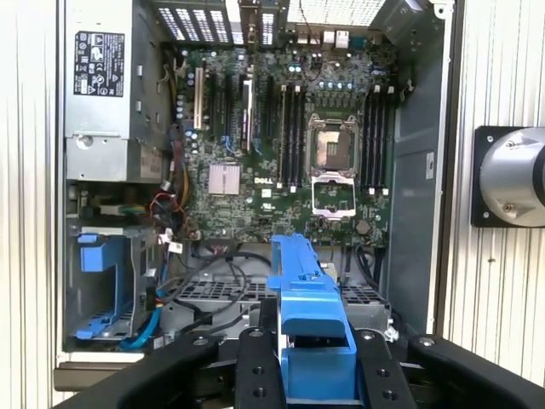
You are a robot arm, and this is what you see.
closest between pixel (385, 203) and the blue carrier located at (311, 327): the blue carrier located at (311, 327)
depth order the open computer case located at (413, 170) vs pixel (60, 273) - farther: the open computer case located at (413, 170)
far object pixel (469, 395) vs pixel (407, 245): pixel (407, 245)
pixel (23, 102) z distance from camera: 0.52 metres
pixel (337, 237) range from camera: 0.52 metres
camera-to-pixel (220, 100) distance: 0.50 metres
estimated 3D distance, the blue carrier located at (311, 327) to pixel (220, 100): 0.45 metres
